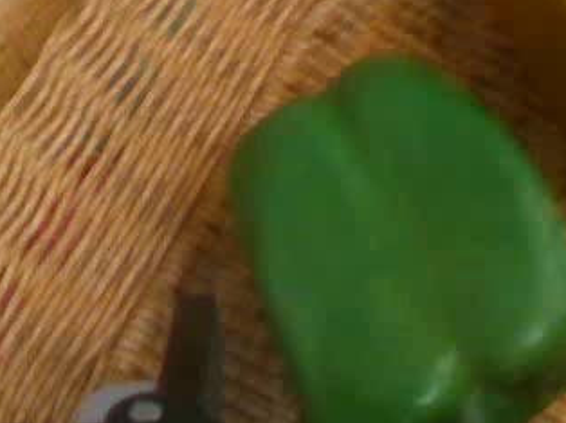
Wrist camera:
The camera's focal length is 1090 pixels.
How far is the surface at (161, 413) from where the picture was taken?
5.1 in from the camera.
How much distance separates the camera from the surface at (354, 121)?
The surface at (354, 121) sits about 9.1 in away.
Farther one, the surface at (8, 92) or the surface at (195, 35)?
The farther one is the surface at (195, 35).
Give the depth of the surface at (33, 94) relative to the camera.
9.6 in from the camera.
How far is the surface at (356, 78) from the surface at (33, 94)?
2.9 in
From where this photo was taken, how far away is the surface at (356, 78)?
Around 9.3 in.
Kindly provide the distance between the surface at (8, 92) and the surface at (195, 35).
approx 2.2 in
